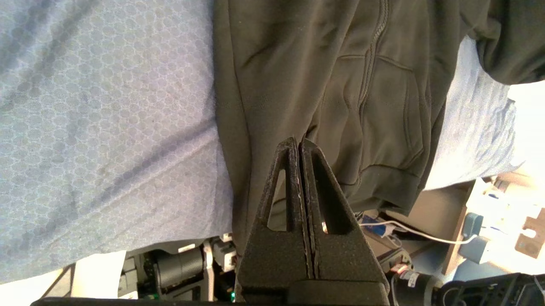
The distance from the camera to the point at x=505, y=220 is 1243 mm.
The point at x=523, y=208 is at a depth of 1231 mm.
Relative to the camera, the point at x=409, y=46 is deeper than the point at x=215, y=78 by 149 mm.
The point at x=314, y=28 lies at a distance from the point at x=505, y=220 of about 1491 mm.
The picture puts the point at x=314, y=28 at a depth of 245 mm.
The distance between the lens and the point at x=185, y=227 is 292 mm.
Judging by eye, the point at x=274, y=124 is 231 mm from the camera.
